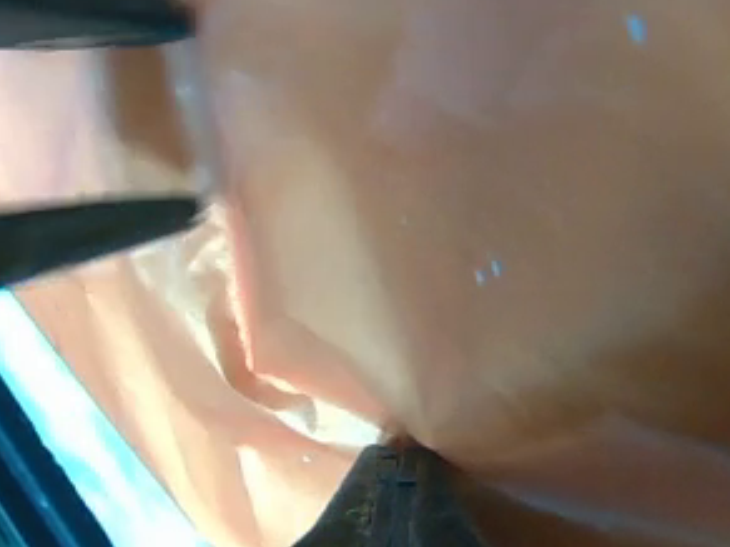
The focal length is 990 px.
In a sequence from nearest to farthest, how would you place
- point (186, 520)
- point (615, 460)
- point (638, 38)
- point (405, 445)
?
point (638, 38) < point (615, 460) < point (405, 445) < point (186, 520)

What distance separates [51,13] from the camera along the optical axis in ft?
0.39

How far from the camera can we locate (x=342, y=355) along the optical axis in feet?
0.47

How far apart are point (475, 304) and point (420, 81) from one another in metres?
0.03

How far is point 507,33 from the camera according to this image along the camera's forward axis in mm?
102

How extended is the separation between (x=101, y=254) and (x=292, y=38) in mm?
36

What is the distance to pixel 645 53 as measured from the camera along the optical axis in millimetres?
91

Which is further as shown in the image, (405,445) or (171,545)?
(171,545)

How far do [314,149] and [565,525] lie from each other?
0.193 ft

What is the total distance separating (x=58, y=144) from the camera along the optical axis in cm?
19.0

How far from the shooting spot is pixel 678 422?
0.335 feet

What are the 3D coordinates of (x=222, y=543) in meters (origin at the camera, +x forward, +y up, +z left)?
(0.204, -0.056, 0.029)

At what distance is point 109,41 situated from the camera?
0.13 meters

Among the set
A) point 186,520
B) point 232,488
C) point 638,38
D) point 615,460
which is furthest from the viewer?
point 186,520

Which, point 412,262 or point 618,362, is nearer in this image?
point 618,362

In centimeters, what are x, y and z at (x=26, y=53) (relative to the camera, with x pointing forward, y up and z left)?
(18.9, 4.0, 6.2)

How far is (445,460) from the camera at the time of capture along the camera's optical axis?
0.13 m

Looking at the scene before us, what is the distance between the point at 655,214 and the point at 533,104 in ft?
0.06

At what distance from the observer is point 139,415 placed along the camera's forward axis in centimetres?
21.5

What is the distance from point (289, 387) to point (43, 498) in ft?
0.63

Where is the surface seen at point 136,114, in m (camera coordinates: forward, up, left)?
(0.164, 0.025, 0.037)

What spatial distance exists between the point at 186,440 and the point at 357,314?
0.07m

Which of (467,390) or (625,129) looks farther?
(467,390)
